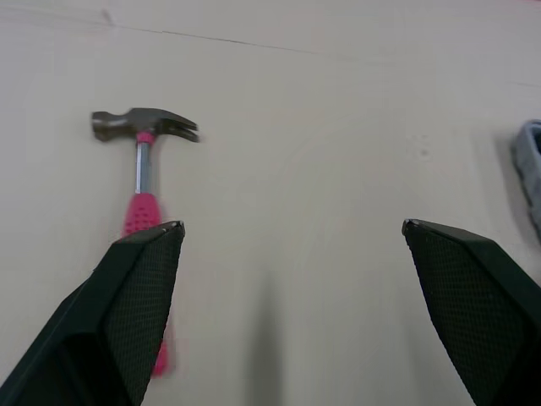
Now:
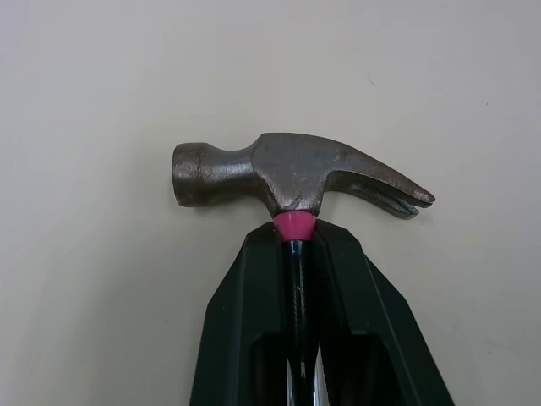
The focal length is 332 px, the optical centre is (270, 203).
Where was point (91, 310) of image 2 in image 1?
[88, 162]
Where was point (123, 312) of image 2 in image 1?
[104, 163]
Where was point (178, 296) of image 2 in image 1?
[130, 160]
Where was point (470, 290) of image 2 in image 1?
[255, 166]
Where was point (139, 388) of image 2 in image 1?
[108, 187]
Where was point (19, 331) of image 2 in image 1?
[52, 167]
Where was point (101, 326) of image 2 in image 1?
[92, 167]
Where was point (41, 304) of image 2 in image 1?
[64, 159]
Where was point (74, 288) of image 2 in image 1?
[80, 154]
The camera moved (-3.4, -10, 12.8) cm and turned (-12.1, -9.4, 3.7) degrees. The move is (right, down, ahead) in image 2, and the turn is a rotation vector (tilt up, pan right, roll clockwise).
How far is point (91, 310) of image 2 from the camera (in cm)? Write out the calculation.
Match in image 1: (88, 162)
Lens distortion: small
With the camera's turn undone = (88, 162) rotated by (12.1, 9.4, -3.7) degrees = (143, 104)
Parallax in y = 104 - 310 = -206 px
Pixels from centre = 104 - 203 = -99 px
Depth = (focal length * move down - pixels from centre * move ahead) / parallax = (332 * (-10) - (-99) * 12.8) / (-206) = (-3320 - (-1267.2)) / (-206) = -2052.8 / (-206) = 10.0 cm
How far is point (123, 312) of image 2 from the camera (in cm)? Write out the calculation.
Match in image 1: (104, 163)
Lens distortion: small
With the camera's turn undone = (104, 163) rotated by (12.1, 9.4, -3.7) degrees = (158, 103)
Parallax in y = 103 - 312 = -209 px
Pixels from centre = 103 - 203 = -100 px
Depth = (focal length * move down - pixels from centre * move ahead) / parallax = (332 * (-10) - (-100) * 12.8) / (-209) = (-3320 - (-1280)) / (-209) = -2040 / (-209) = 9.8 cm
